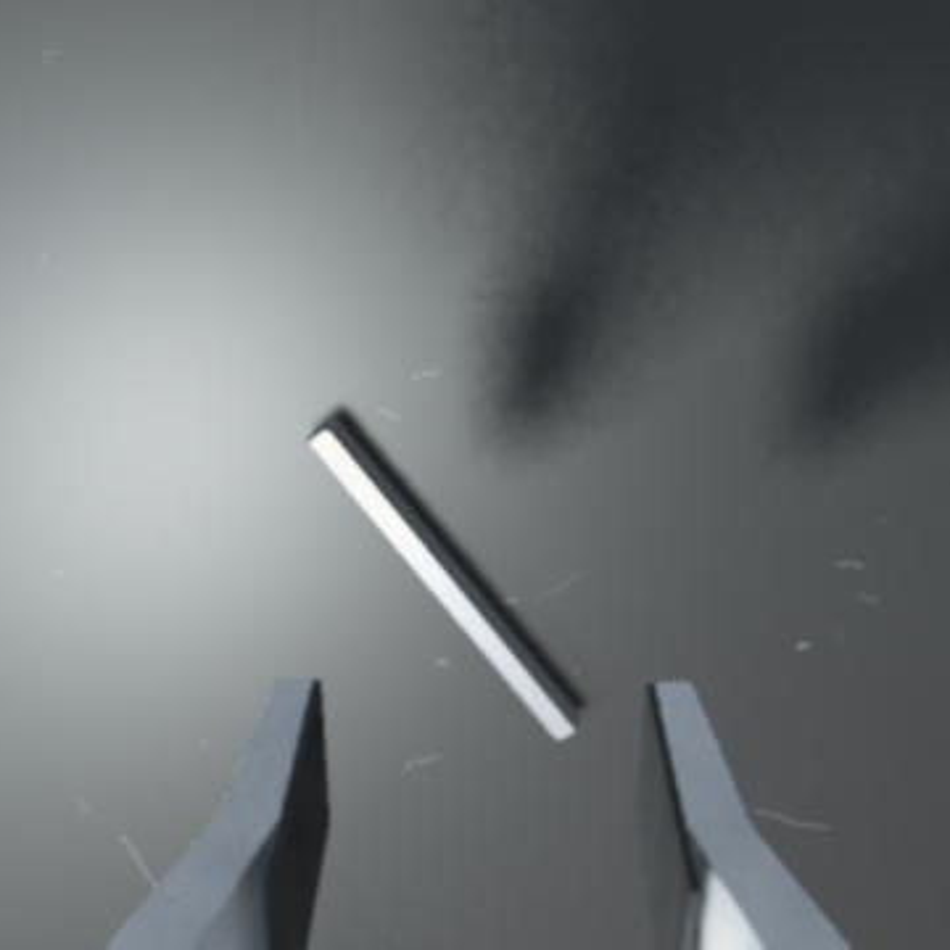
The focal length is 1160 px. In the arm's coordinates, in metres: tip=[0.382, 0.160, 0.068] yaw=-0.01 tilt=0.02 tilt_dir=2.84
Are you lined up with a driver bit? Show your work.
Driver bit: pixel (442, 576)
Spot straight below the gripper: (492, 524)
Gap right in the picture ≈ -0.008 m
Gap up in the picture ≈ -0.006 m
Picture right, in the arm's axes = (cos(yaw), sin(yaw)) = (cos(-0.01), sin(-0.01)) = (1.000, -0.010)
Picture up, in the arm's axes = (-sin(yaw), cos(yaw)) = (0.010, 1.000)
Move = gap right × picture right + gap up × picture up = -0.008 × (1.000, -0.010) + (-0.006) × (0.010, 1.000) = (-0.008, -0.006) m
New position = tip + move = (0.382, 0.160) + (-0.008, -0.006) = (0.374, 0.154) m
Distance to move = √((-0.008)² + (-0.006)²) = 0.010 m
Lined up (within 0.02 m)? 0.010 < 0.02, so yes
